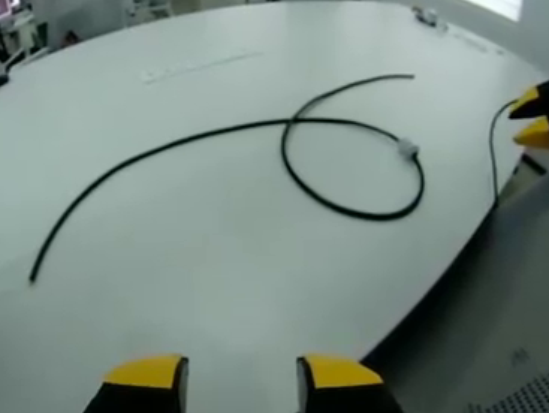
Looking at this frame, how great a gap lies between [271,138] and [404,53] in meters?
0.640

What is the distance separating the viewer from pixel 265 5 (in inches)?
46.99

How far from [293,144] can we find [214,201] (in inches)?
5.51

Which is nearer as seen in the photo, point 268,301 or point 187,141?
point 268,301

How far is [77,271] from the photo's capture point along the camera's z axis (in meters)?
0.250

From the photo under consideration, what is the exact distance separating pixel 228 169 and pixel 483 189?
0.345 meters

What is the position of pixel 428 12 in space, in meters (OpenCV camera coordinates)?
(0.811, -0.980, 1.251)

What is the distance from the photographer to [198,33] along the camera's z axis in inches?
31.71

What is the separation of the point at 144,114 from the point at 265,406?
17.15 inches

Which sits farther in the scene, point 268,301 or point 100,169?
point 100,169

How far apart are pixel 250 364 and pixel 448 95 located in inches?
25.96

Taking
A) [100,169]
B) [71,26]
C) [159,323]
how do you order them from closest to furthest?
[159,323], [100,169], [71,26]

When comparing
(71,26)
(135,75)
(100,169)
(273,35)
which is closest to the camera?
(100,169)

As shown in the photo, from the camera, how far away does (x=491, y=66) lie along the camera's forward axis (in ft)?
2.929

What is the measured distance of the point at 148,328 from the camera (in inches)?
8.73

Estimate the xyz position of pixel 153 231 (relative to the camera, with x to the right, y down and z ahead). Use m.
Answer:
(-0.118, 0.024, 0.292)

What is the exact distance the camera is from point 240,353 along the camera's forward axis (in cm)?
21.5

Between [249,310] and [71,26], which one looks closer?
[249,310]

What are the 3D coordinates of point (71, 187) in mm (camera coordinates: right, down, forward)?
(-248, -25, 330)

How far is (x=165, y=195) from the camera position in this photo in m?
0.327

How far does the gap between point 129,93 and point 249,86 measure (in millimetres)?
221

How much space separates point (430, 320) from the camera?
242 millimetres

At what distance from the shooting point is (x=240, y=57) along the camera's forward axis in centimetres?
63.9
